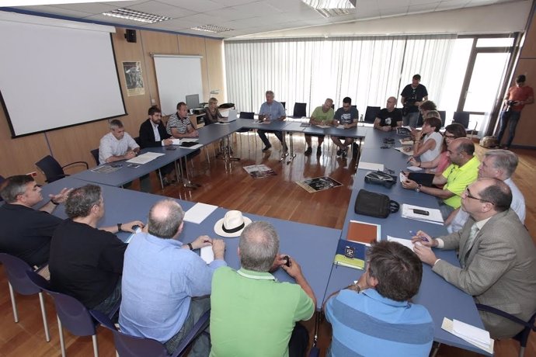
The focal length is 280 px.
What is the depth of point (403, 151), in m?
4.27
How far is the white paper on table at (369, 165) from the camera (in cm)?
371.6
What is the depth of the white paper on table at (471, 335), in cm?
138.7
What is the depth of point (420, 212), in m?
2.47
